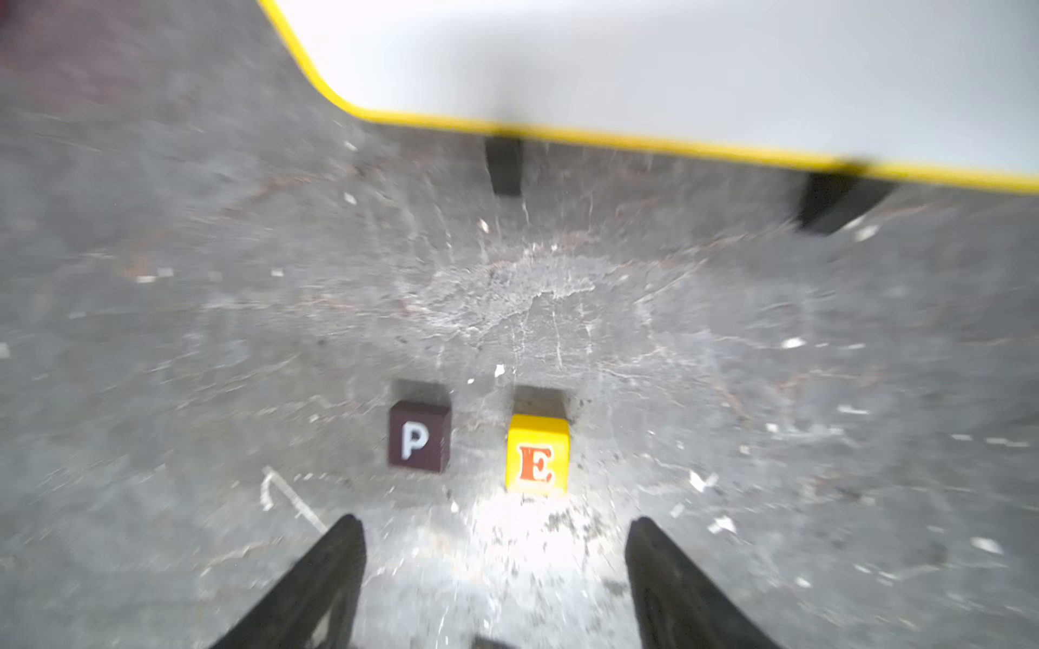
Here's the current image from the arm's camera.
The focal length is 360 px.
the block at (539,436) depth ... 17.2 cm
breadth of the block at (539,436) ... 2.9 cm
